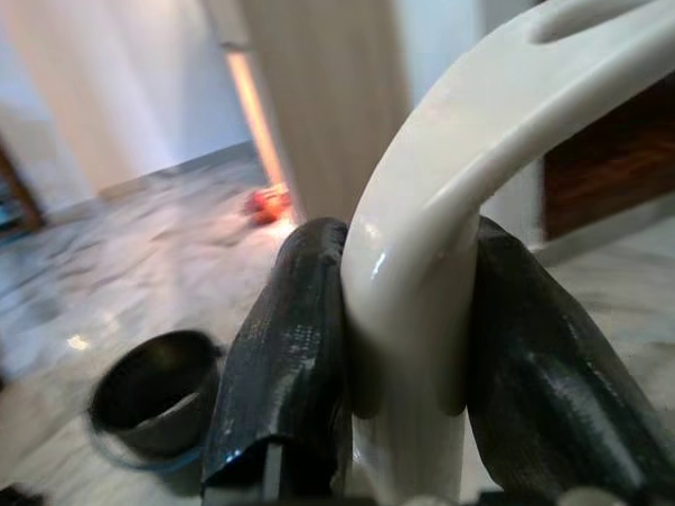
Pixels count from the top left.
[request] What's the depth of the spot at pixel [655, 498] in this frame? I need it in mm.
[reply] 67 mm, roughly.
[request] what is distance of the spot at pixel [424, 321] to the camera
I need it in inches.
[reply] 2.4 in.
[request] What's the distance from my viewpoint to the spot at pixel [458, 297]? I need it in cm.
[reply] It's about 6.1 cm away.
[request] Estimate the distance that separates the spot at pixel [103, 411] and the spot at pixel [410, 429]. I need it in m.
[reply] Looks like 1.051 m.
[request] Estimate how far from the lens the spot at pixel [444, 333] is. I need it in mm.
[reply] That's 63 mm.
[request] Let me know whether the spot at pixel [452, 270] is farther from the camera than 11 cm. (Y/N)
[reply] N
